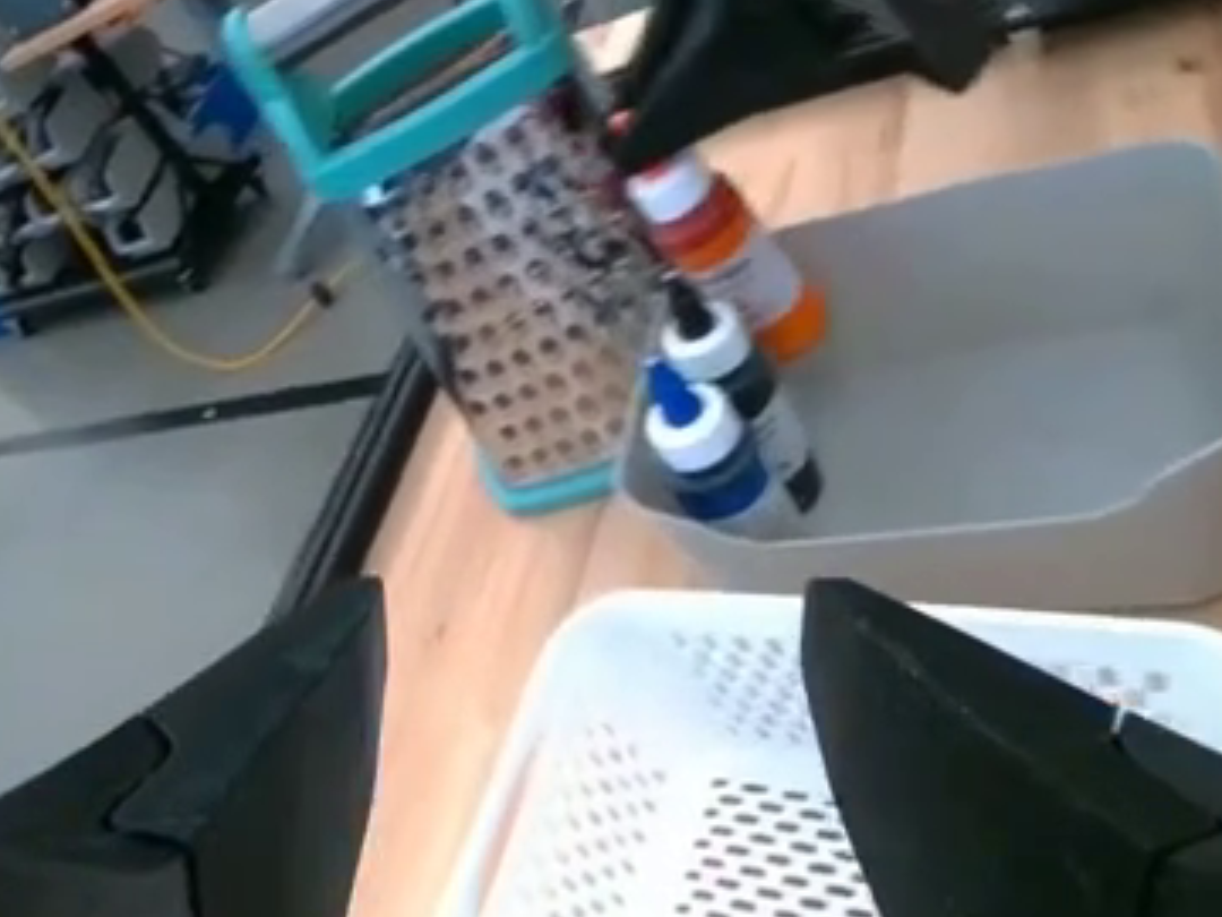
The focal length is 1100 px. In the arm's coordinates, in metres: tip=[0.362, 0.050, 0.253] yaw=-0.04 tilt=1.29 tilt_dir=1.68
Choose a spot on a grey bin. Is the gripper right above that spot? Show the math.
Grey bin: at (1074, 382)
Spot straight below the gripper: below the image
Error right in the image ≈ 0.110 m
Error up in the image ≈ 0.268 m
Image right, in the arm's axes = (cos(yaw), sin(yaw)) = (cos(-0.04), sin(-0.04)) = (0.999, -0.040)
Image up, in the arm's axes = (-sin(yaw), cos(yaw)) = (0.040, 0.999)
Move = error right × image right + error up × image up = 0.110 × (0.999, -0.040) + 0.268 × (0.040, 0.999) = (0.121, 0.263) m
New position = tip + move = (0.362, 0.050) + (0.121, 0.263) = (0.483, 0.313) m
Length of the move = √(0.121² + 0.263²) = 0.289 m
Lined up (within 0.02 m)? 0.289 ≥ 0.02, so no
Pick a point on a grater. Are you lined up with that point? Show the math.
Grater: at (463, 198)
Spot straight below the gripper: below the image
Error right in the image ≈ -0.072 m
Error up in the image ≈ 0.316 m
Image right, in the arm's axes = (cos(yaw), sin(yaw)) = (cos(-0.04), sin(-0.04)) = (0.999, -0.040)
Image up, in the arm's axes = (-sin(yaw), cos(yaw)) = (0.040, 0.999)
Move = error right × image right + error up × image up = -0.072 × (0.999, -0.040) + 0.316 × (0.040, 0.999) = (-0.059, 0.319) m
New position = tip + move = (0.362, 0.050) + (-0.059, 0.319) = (0.303, 0.369) m
Length of the move = √((-0.059)² + 0.319²) = 0.324 m
Lined up (within 0.02 m)? 0.324 ≥ 0.02, so no
